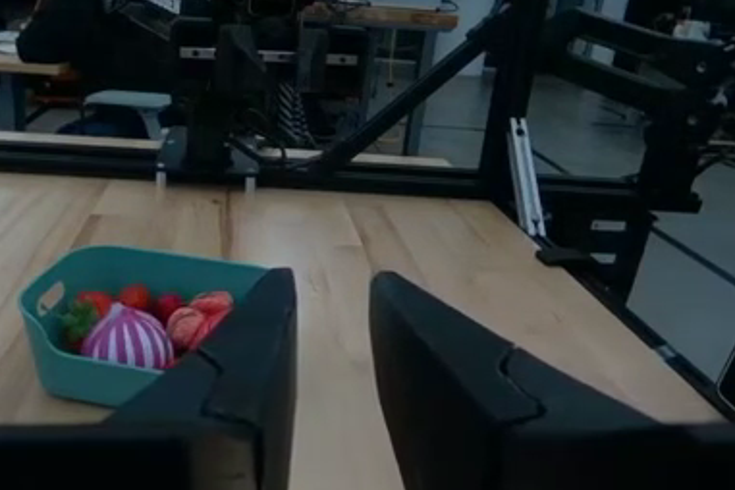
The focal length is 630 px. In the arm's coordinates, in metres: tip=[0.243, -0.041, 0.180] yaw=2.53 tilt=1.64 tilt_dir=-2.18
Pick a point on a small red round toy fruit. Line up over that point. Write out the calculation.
Small red round toy fruit: at (134, 296)
Where the gripper would land: below the image
Error right in the image ≈ -0.091 m
Error up in the image ≈ 0.287 m
Image right, in the arm's axes = (cos(yaw), sin(yaw)) = (cos(2.53), sin(2.53)) = (-0.819, 0.574)
Image up, in the arm's axes = (-sin(yaw), cos(yaw)) = (-0.574, -0.819)
Move = error right × image right + error up × image up = -0.091 × (-0.819, 0.574) + 0.287 × (-0.574, -0.819) = (-0.090, -0.287) m
Target = tip + move = (0.243, -0.041) + (-0.090, -0.287) = (0.153, -0.328) m
Length of the move = √((-0.090)² + (-0.287)²) = 0.301 m
Lined up already (within 0.02 m)? 0.301 ≥ 0.02, so no
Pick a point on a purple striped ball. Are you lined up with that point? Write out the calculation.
Purple striped ball: at (126, 342)
Where the gripper would land: below the image
Error right in the image ≈ -0.083 m
Error up in the image ≈ 0.229 m
Image right, in the arm's axes = (cos(yaw), sin(yaw)) = (cos(2.53), sin(2.53)) = (-0.819, 0.574)
Image up, in the arm's axes = (-sin(yaw), cos(yaw)) = (-0.574, -0.819)
Move = error right × image right + error up × image up = -0.083 × (-0.819, 0.574) + 0.229 × (-0.574, -0.819) = (-0.063, -0.235) m
Target = tip + move = (0.243, -0.041) + (-0.063, -0.235) = (0.180, -0.276) m
Length of the move = √((-0.063)² + (-0.235)²) = 0.243 m
Lined up (within 0.02 m)? 0.243 ≥ 0.02, so no
